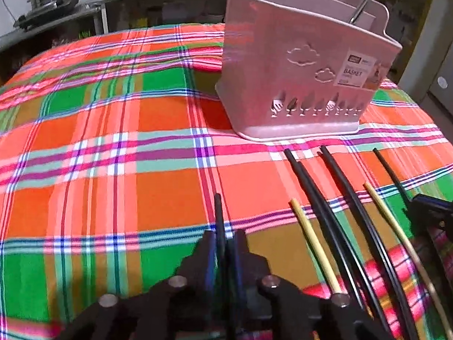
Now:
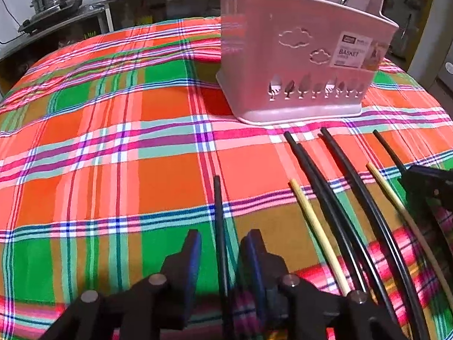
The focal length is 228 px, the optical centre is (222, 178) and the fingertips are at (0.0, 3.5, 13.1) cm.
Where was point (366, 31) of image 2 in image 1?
[371, 52]
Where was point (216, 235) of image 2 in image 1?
[217, 256]
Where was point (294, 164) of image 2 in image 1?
[294, 182]
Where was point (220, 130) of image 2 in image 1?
[220, 145]
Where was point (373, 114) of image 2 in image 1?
[370, 131]
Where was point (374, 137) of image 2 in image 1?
[371, 156]
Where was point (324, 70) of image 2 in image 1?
[328, 89]
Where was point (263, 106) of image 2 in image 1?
[265, 122]
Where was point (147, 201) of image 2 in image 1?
[145, 217]
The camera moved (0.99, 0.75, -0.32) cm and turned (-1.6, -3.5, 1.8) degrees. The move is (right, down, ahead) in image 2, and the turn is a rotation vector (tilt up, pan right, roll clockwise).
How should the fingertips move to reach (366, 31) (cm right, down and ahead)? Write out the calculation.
Same point in image 1: (371, 52)
Lens distortion: noticeable, but triangulation still works here
With the camera's turn undone = (371, 52) rotated by (1.6, 3.5, -1.8) degrees = (390, 33)
Shift in x = 390 - 366 = 24 px
Pixels from centre = 390 - 222 = 168 px
Depth = (focal length * move right - pixels from centre * move ahead) / shift = (228 * 0.99 - 168 * (-0.32)) / 24 = (225.72 - (-53.76)) / 24 = 279.48 / 24 = 11.6 cm
Right of the camera: about 10.7 cm
Down from the camera: about -10.8 cm
From the fingertips = (right, down, depth) - fingertips = (10.7, -10.8, 11.6) - (0.0, 3.5, 13.1) = (10.7, -14.3, -1.5) cm
Would closing now pinch that exact spot? no
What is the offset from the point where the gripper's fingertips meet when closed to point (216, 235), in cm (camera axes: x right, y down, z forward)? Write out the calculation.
Same point in image 1: (217, 256)
Lens distortion: small
With the camera's turn undone = (217, 256) rotated by (1.6, 3.5, -1.8) degrees = (233, 249)
Shift in x = 233 - 216 = 17 px
Pixels from centre = 233 - 222 = 11 px
Depth = (focal length * move right - pixels from centre * move ahead) / shift = (228 * 0.99 - 11 * (-0.32)) / 17 = (225.72 - (-3.52)) / 17 = 229.24 / 17 = 13.5 cm
Right of the camera = (x - centre x) * depth / focal length = (216 - 222) * 13.5 / 228 = -0.4 cm
Down from the camera = (y - centre y) * depth / focal length = (235 - 178) * 13.5 / 228 = 3.4 cm
From the fingertips = (right, down, depth) - fingertips = (-0.4, 3.4, 13.5) - (0.0, 3.5, 13.1) = (-0.4, -0.1, 0.4) cm
Would closing now pinch that exact spot? yes
